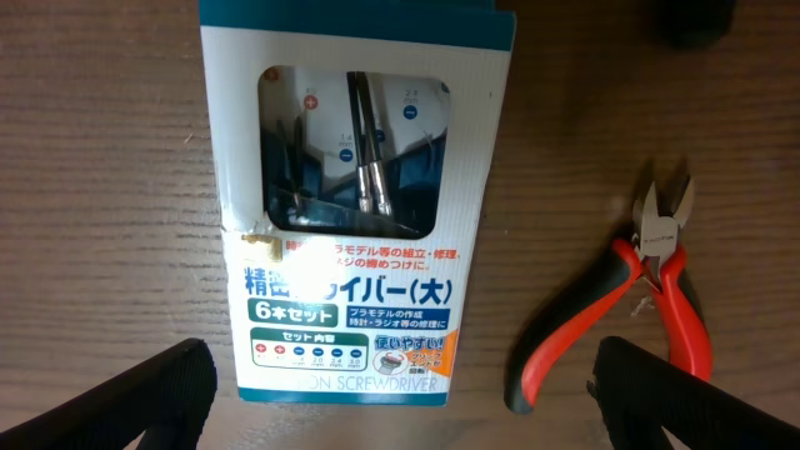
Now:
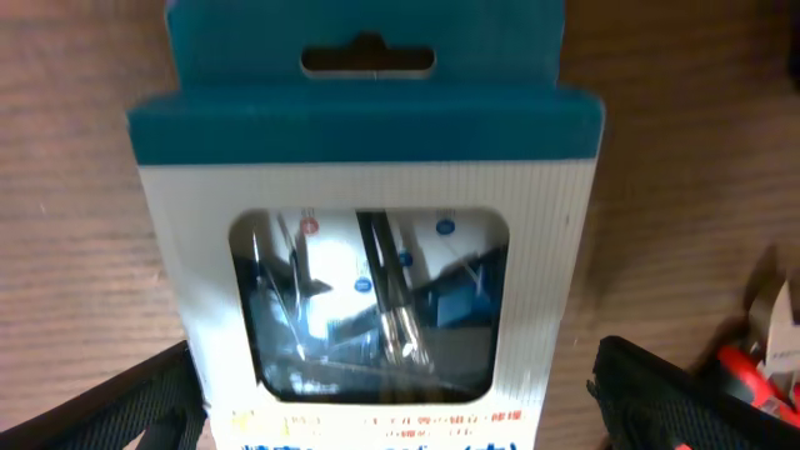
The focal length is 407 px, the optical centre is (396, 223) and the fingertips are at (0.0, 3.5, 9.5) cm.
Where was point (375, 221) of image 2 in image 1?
[360, 88]
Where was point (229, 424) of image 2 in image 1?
[238, 247]
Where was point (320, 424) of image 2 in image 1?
[307, 249]
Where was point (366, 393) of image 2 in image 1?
[342, 227]
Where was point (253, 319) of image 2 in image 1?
[267, 162]
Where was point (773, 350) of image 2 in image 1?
[644, 237]
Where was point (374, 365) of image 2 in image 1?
[350, 207]
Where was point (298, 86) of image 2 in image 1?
out of view
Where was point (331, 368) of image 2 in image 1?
[318, 205]
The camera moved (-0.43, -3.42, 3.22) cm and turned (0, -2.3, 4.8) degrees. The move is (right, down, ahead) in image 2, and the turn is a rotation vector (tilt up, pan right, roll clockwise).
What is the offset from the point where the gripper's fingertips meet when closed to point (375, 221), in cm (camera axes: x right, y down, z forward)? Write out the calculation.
In image 1: (360, 88)
Lens distortion: small
With the camera's turn undone = (360, 88) rotated by (0, 2.3, -4.8) degrees = (365, 91)
Disparity in y = 91 − 221 = -130 px
Pixels from centre = 91 − 223 = -132 px
Depth = (focal length × move down − pixels from centre × move ahead) ÷ disparity = (407 × (-3.42) − (-132) × 3.22) ÷ (-130) = (-1391.94 − (-425.04)) ÷ (-130) = -966.9 ÷ (-130) = 7.4 cm
Right of the camera = (x − centre x) × depth ÷ focal length = (375 − 396) × 7.4 ÷ 407 = -0.4 cm
Down from the camera = (y − centre y) × depth ÷ focal length = (221 − 223) × 7.4 ÷ 407 = 0.0 cm
From the fingertips = (right, down, depth) − fingertips = (-0.4, 0.0, 7.4) − (0.0, 3.5, 9.5) = (-0.4, -3.5, -2.1) cm
If I closed now, would that point be between the fingertips? no
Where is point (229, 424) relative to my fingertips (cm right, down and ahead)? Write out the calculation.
In image 1: (238, 247)
Lens distortion: small
With the camera's turn undone = (238, 247) rotated by (0, 2.3, -4.8) degrees = (259, 259)
Disparity in y = 259 − 424 = -165 px
Pixels from centre = 259 − 223 = 36 px
Depth = (focal length × move down − pixels from centre × move ahead) ÷ disparity = (407 × (-3.42) − 36 × 3.22) ÷ (-165) = (-1391.94 − 115.92) ÷ (-165) = -1507.86 ÷ (-165) = 9.1 cm
Right of the camera = (x − centre x) × depth ÷ focal length = (229 − 396) × 9.1 ÷ 407 = -3.7 cm
Down from the camera = (y − centre y) × depth ÷ focal length = (424 − 223) × 9.1 ÷ 407 = 4.5 cm
From the fingertips = (right, down, depth) − fingertips = (-3.7, 4.5, 9.1) − (0.0, 3.5, 9.5) = (-3.7, 1.0, -0.4) cm
If I closed now, would that point be between the fingertips? maybe
